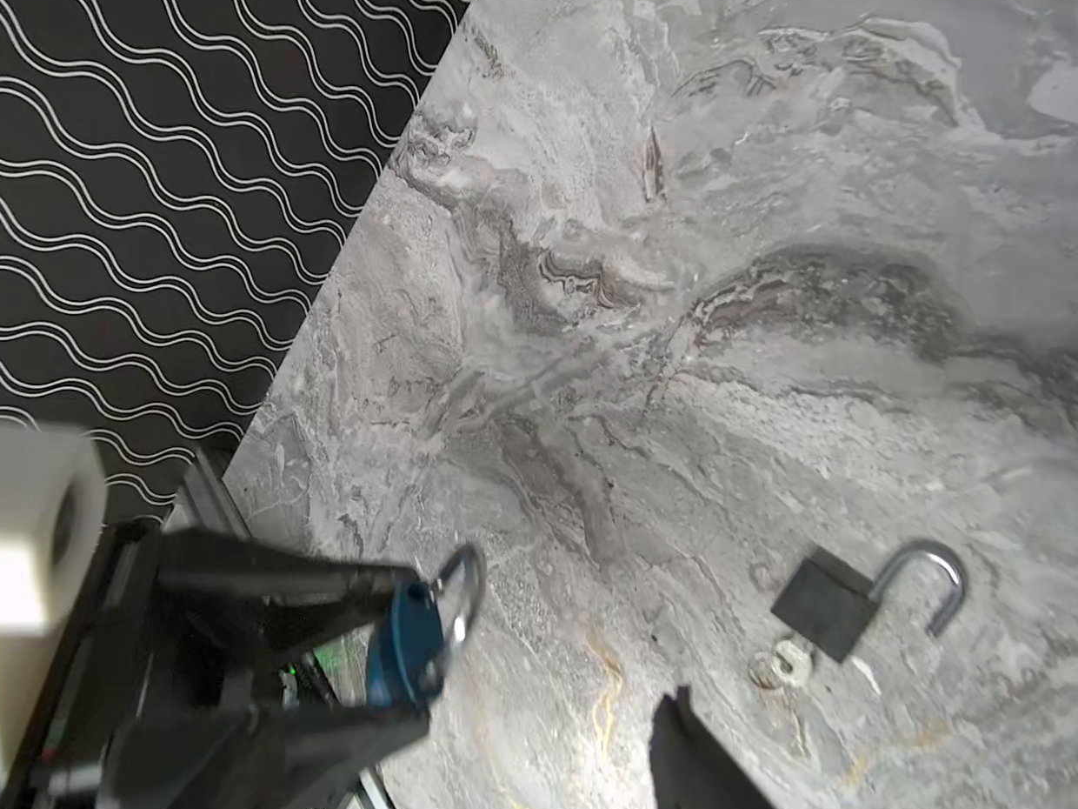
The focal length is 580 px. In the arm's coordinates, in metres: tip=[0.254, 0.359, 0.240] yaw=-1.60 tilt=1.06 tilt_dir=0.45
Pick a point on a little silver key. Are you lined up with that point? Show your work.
Little silver key: at (783, 667)
Going straight down, the gripper lands at: (781, 699)
Offset right in the image ~ 0.005 m
Offset up in the image ~ 0.012 m
Image right, in the arm's axes = (cos(yaw), sin(yaw)) = (cos(-1.60), sin(-1.60)) = (-0.029, -1.000)
Image up, in the arm's axes = (-sin(yaw), cos(yaw)) = (1.000, -0.029)
Move = offset right * image right + offset up * image up = 0.005 * (-0.029, -1.000) + 0.012 * (1.000, -0.029) = (0.012, -0.005) m
Target = tip + move = (0.254, 0.359) + (0.012, -0.005) = (0.266, 0.354) m
Length of the move = sqrt(0.012**2 + (-0.005)**2) = 0.013 m
Lined up (within 0.02 m)? 0.013 < 0.02, so yes
